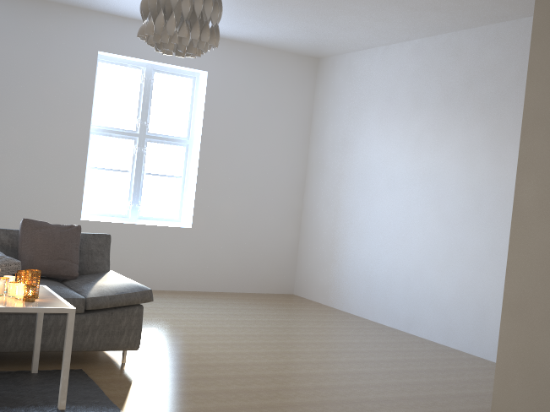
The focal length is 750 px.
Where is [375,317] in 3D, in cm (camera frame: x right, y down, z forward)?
(100, 111, 741)

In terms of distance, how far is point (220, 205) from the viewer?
27.3 feet

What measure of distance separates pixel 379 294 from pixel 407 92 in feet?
6.55

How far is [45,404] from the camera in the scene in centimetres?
374

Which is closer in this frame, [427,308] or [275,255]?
[427,308]

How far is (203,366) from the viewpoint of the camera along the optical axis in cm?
486

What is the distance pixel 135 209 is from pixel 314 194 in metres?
2.03

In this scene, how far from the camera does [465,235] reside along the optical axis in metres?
6.39

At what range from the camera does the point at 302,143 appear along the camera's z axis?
877 cm

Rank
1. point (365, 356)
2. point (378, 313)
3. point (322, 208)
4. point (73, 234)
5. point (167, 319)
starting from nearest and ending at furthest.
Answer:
point (73, 234) < point (365, 356) < point (167, 319) < point (378, 313) < point (322, 208)

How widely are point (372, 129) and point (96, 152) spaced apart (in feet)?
9.47

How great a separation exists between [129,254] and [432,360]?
11.4 ft

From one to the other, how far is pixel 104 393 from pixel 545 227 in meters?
3.58

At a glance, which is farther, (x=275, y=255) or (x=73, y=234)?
(x=275, y=255)

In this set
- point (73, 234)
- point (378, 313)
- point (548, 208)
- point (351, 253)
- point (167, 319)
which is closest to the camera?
point (548, 208)

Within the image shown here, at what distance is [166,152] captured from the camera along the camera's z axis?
8.24m

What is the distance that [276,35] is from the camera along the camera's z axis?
771cm

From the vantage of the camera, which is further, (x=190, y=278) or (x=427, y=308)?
(x=190, y=278)

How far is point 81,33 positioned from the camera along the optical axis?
747 centimetres

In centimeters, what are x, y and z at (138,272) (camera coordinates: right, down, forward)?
(-144, 70, 792)

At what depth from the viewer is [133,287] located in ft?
15.6

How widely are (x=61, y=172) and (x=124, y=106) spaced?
103 cm

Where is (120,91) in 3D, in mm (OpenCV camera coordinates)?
(-1636, -1212, 7955)
